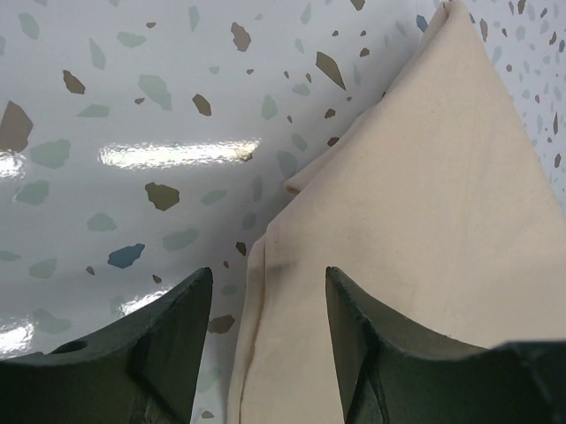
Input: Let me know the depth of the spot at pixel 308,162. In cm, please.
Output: 24.3
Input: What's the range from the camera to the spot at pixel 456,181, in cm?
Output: 21.8
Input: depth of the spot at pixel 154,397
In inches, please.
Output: 3.1
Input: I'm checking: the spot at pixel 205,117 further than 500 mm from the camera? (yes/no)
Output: no
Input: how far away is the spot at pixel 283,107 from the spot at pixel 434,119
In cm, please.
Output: 9.5
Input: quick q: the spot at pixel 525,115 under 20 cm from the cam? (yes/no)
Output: no
